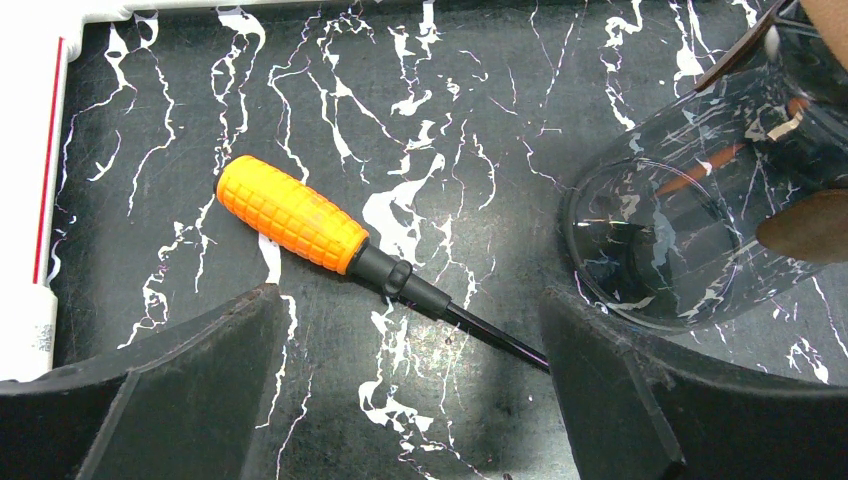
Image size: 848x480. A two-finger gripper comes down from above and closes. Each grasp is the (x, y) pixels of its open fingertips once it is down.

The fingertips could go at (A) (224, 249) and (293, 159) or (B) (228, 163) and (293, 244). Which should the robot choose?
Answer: A

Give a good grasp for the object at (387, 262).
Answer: [[287, 308], [368, 184]]

